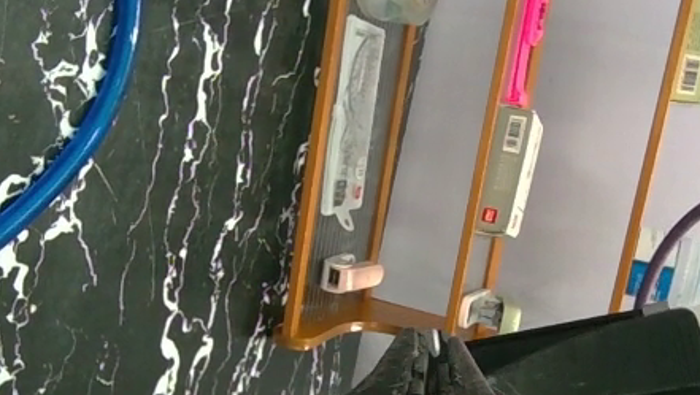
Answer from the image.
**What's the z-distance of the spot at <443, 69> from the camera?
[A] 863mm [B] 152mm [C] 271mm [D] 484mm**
A

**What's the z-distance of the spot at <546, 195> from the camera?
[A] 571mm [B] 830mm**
B

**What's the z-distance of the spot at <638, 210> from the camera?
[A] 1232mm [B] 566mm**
B

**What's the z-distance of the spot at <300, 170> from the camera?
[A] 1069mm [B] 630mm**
B

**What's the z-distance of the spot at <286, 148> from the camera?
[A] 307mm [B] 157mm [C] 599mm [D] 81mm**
C

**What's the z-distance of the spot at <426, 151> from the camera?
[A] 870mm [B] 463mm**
A

